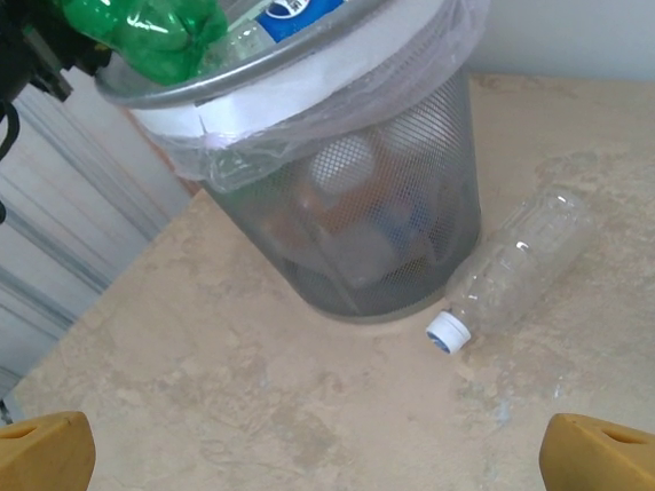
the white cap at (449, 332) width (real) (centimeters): 3.0
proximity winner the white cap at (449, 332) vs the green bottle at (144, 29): green bottle
